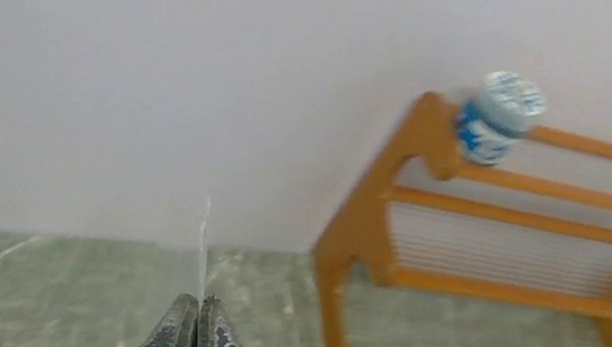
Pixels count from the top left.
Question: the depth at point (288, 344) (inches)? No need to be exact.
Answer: approximately 29 inches

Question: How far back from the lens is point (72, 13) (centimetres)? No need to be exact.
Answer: approximately 52 centimetres

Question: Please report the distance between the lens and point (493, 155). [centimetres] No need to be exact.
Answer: approximately 61 centimetres

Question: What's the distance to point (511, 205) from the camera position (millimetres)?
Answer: approximately 813 millimetres

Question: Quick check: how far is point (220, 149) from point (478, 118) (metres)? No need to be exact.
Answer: approximately 0.27 metres

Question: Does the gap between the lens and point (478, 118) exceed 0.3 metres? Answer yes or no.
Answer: yes

